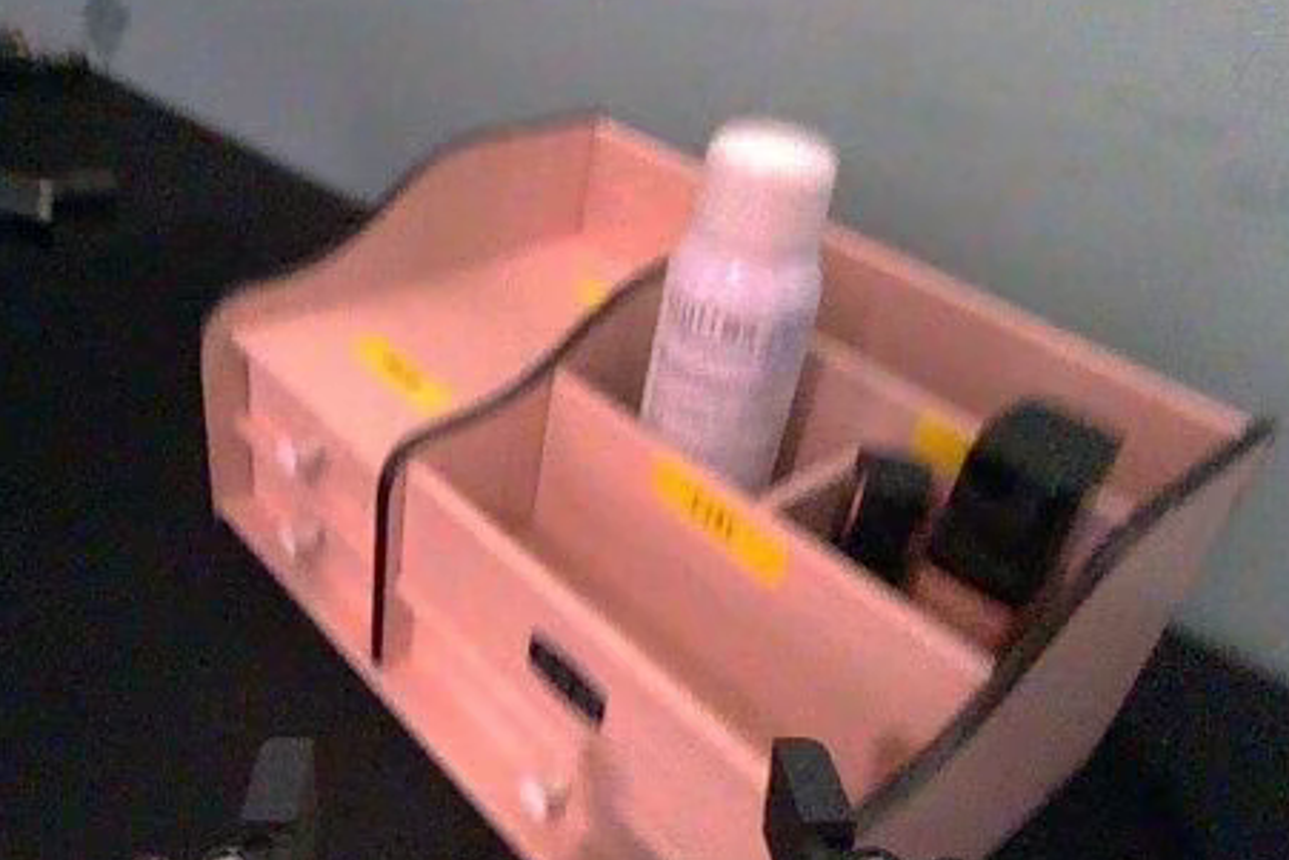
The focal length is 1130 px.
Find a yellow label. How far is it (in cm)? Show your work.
Location: (710, 510)
Opposite edges: (652, 463), (785, 570)
Size in the image = √((785 - 652)² + (570 - 463)²) = 171 px
Actual size ≈ 5.0 cm
Distance = focal length × actual size / size in the image = 1130 × 5.0 / 171 = 33.0 cm
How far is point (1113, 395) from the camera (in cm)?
33.2
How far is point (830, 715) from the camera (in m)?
0.305
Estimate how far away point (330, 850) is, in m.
0.333
